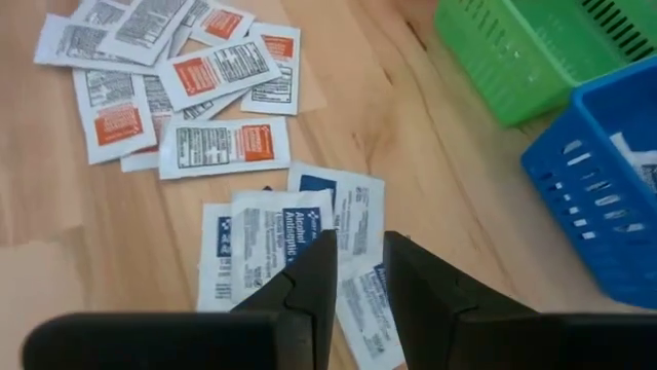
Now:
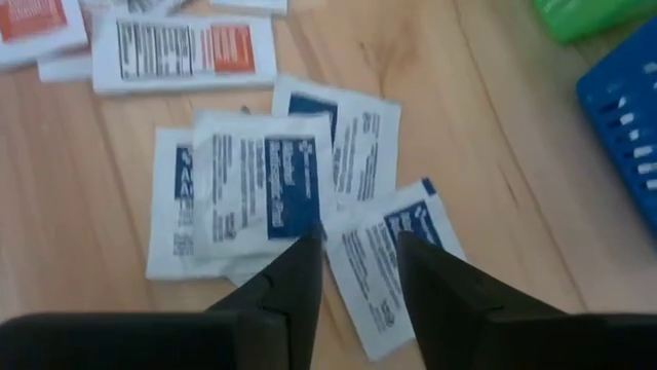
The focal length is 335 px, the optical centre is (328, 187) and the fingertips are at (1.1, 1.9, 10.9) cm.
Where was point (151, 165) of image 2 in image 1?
[199, 232]
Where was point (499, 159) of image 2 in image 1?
[463, 218]
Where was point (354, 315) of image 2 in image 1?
[352, 344]
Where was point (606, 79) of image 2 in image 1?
[542, 154]
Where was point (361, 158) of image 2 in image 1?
[355, 222]
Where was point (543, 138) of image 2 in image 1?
[498, 200]
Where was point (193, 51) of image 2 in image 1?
[229, 146]
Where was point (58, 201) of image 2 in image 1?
[131, 259]
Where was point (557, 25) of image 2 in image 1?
[503, 113]
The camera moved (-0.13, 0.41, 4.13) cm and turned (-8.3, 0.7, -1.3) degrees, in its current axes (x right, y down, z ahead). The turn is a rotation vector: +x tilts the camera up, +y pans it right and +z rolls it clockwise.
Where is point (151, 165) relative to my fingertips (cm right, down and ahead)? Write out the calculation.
Match in image 1: (199, 232)
Lens distortion: small
With the camera's turn undone = (199, 232) rotated by (8.3, -0.7, 1.3) degrees = (195, 180)
Parallax in x = 195 - 151 = 44 px
Pixels from centre = 195 - 328 = -133 px
Depth = (focal length · move right - pixels from centre · move ahead) / parallax = (335 · (-0.13) - (-133) · 4.13) / 44 = (-43.55 - (-549.29)) / 44 = 505.74 / 44 = 11.5 cm
Right of the camera = (x - centre x) · depth / focal length = (151 - 328) · 11.5 / 335 = -6.1 cm
Down from the camera = (y - centre y) · depth / focal length = (165 - 187) · 11.5 / 335 = -0.8 cm
From the fingertips = (right, down, depth) - fingertips = (-6.1, -0.8, 11.5) - (1.1, 1.9, 10.9) = (-7.2, -2.7, 0.6) cm
Between the fingers? no
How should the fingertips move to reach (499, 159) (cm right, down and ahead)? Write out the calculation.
Match in image 1: (463, 218)
Lens distortion: small
With the camera's turn undone = (463, 218) rotated by (8.3, -0.7, 1.3) degrees = (458, 172)
Parallax in x = 458 - 499 = -41 px
Pixels from centre = 458 - 328 = 130 px
Depth = (focal length · move right - pixels from centre · move ahead) / parallax = (335 · (-0.13) - 130 · 4.13) / (-41) = (-43.55 - 536.9) / (-41) = -580.45 / (-41) = 14.2 cm
Right of the camera = (x - centre x) · depth / focal length = (499 - 328) · 14.2 / 335 = 7.2 cm
Down from the camera = (y - centre y) · depth / focal length = (159 - 187) · 14.2 / 335 = -1.2 cm
From the fingertips = (right, down, depth) - fingertips = (7.2, -1.2, 14.2) - (1.1, 1.9, 10.9) = (6.1, -3.1, 3.3) cm
Between the fingers? no
